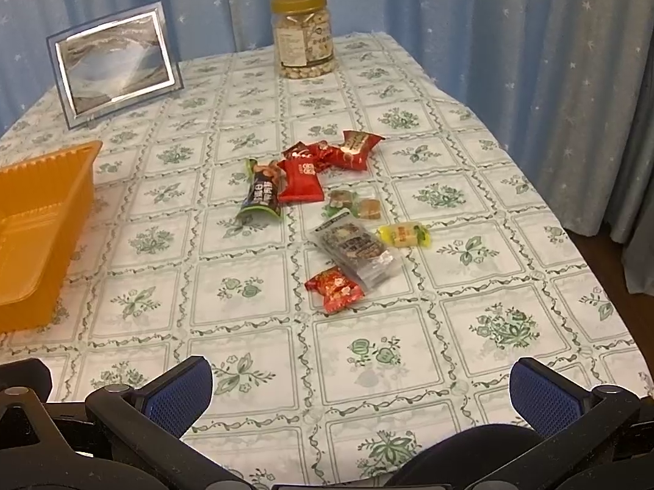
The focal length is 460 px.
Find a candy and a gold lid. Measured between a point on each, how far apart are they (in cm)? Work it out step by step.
Candy: at (337, 291), depth ≈ 35.9 cm
Gold lid: at (302, 2), depth ≈ 66.0 cm
Difference across the image ≈ 44.4 cm
Depth difference = 66.0 − 35.9 = 30.1 cm
Total distance = √(difference across the image² + depth difference²) = √(44.4² + 30.1²) = 53.6 cm
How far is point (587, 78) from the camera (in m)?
1.179
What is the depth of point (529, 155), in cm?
135.6
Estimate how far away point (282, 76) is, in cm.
75.1
